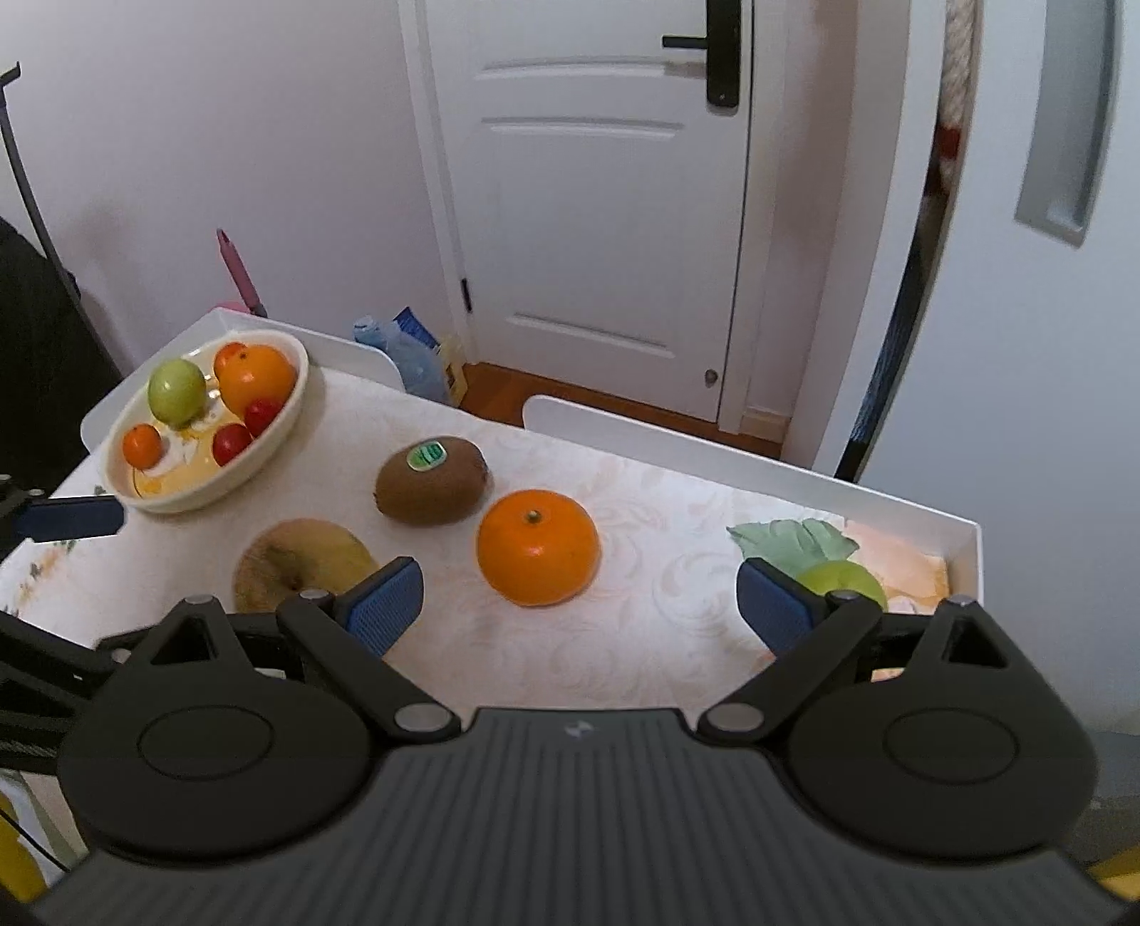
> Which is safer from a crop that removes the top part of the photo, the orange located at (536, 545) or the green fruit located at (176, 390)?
The orange
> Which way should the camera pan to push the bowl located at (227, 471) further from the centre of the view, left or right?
Right
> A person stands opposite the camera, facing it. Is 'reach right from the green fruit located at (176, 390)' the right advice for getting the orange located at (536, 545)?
No
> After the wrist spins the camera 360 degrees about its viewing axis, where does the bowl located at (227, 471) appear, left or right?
Left
